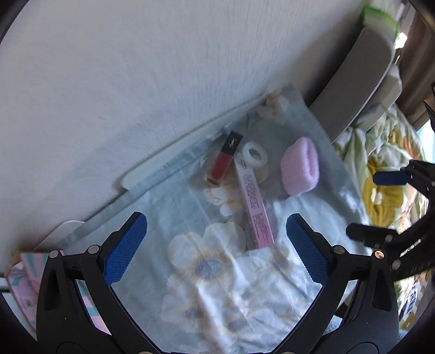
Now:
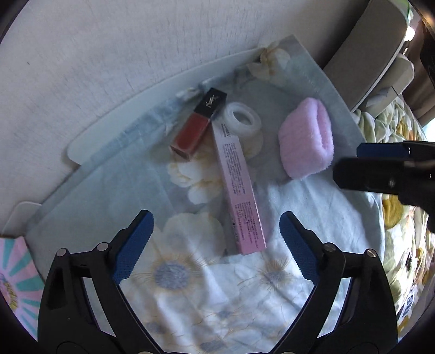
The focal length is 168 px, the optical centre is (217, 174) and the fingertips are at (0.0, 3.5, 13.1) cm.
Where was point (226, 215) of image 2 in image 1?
[246, 222]
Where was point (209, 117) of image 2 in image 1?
[232, 155]
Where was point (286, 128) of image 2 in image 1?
[286, 160]
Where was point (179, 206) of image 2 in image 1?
[213, 218]
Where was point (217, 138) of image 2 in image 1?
[238, 170]
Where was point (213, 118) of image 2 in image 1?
[235, 156]
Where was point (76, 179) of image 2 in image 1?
[125, 201]
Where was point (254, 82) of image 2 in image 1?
[261, 122]
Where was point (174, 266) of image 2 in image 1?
[210, 261]
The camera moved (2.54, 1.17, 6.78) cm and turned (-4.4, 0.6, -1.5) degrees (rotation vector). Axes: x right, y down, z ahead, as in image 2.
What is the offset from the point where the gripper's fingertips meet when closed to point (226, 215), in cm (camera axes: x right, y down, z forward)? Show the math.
Match in image 1: (246, 222)
Lens distortion: small
Corrected for the turn = (246, 222) rotated by (4.4, -0.6, 1.5) degrees = (243, 209)
Disparity in x = 243 - 226 = 17 px
Pixels from centre = 243 - 217 = 26 px
Depth = (focal length * move right - pixels from centre * move ahead) / disparity = (168 * 2.54 - 26 * 6.78) / 17 = (426.72 - 176.28) / 17 = 250.44 / 17 = 14.7 cm
Right of the camera = (x - centre x) * depth / focal length = (226 - 217) * 14.7 / 168 = 0.8 cm
Down from the camera = (y - centre y) * depth / focal length = (215 - 174) * 14.7 / 168 = 3.6 cm
Offset = (right, down, depth) - fingertips = (0.8, 3.6, 14.7) - (0.0, 3.5, 13.1) = (0.8, 0.1, 1.6) cm
Between the fingers? no
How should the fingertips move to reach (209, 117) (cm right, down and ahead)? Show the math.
Match in image 1: (232, 155)
Lens distortion: too large to triangulate
Estimated depth: about 15.4 cm
Right of the camera: about -0.7 cm
Down from the camera: about -5.5 cm
Offset = (right, down, depth) - fingertips = (-0.7, -5.5, 15.4) - (0.0, 3.5, 13.1) = (-0.7, -9.0, 2.3) cm
Between the fingers? no
